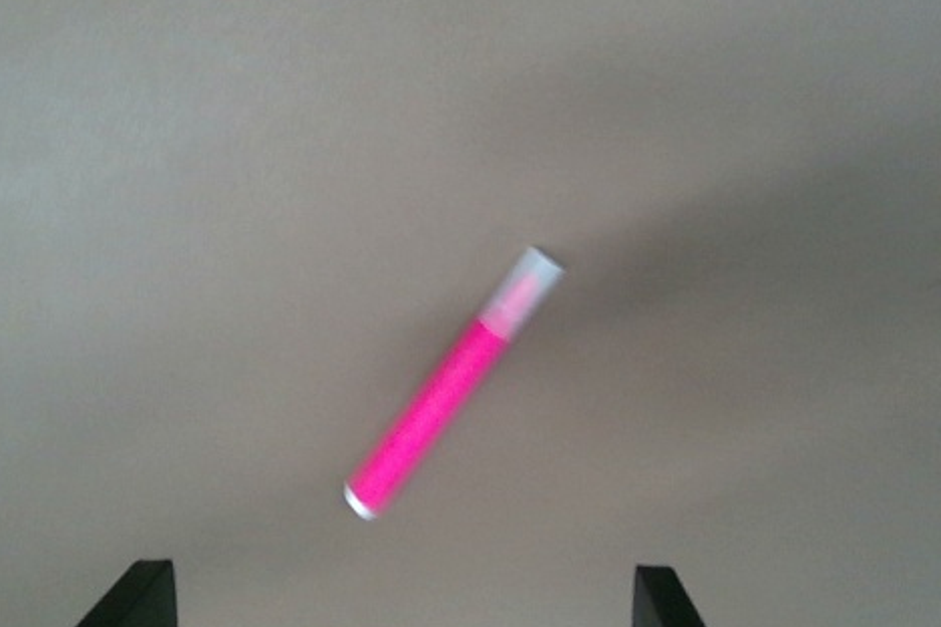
(1) Along the approach axis only, how far from the fingertips to the pink pen @ (389, 467)?
1: 34 millimeters 2: 346 millimeters 3: 73 millimeters 4: 160 millimeters
Solution: 4: 160 millimeters
(2) Quick one: lateral offset from the jaws to the pink pen @ (389, 467), in mm?
Solution: left by 19 millimeters
